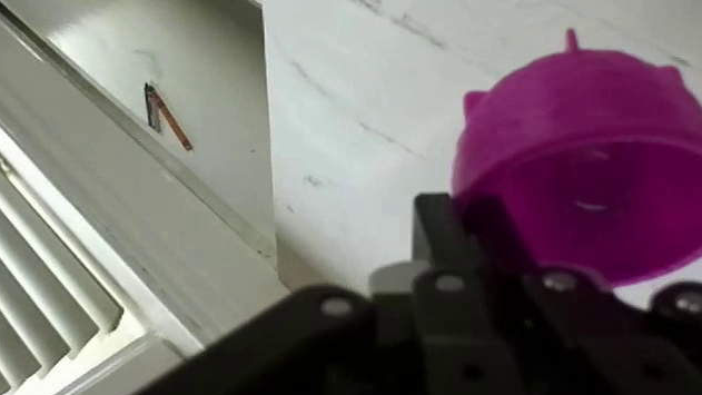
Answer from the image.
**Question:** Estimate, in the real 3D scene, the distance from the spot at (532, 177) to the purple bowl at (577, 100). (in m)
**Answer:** My estimate is 0.045 m.

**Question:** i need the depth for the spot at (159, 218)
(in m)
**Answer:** Close to 0.516 m.

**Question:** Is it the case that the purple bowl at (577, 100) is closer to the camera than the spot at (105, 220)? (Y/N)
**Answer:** Y

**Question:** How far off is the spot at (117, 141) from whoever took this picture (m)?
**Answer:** The spot at (117, 141) sits about 0.575 m away.

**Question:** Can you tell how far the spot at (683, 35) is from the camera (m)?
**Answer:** I'd say 0.212 m.

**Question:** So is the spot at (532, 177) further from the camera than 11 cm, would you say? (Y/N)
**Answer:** Y

